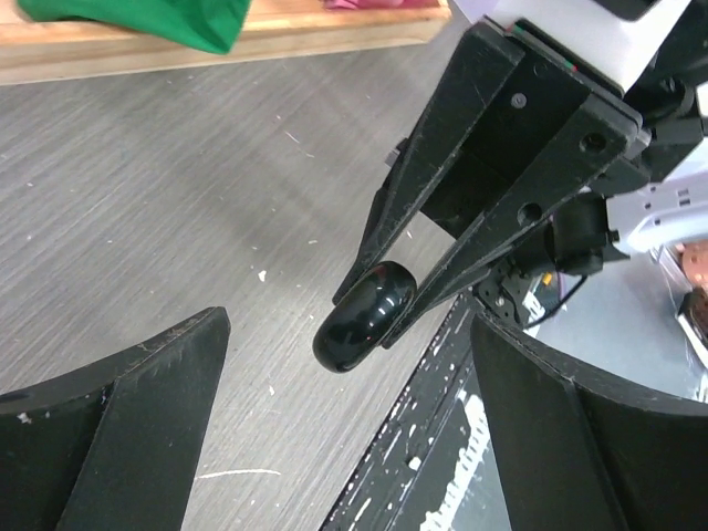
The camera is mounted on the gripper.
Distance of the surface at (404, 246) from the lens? 499 mm.
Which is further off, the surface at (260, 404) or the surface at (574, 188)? The surface at (260, 404).
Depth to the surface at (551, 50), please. 157 mm.
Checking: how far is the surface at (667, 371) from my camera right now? 716 mm.
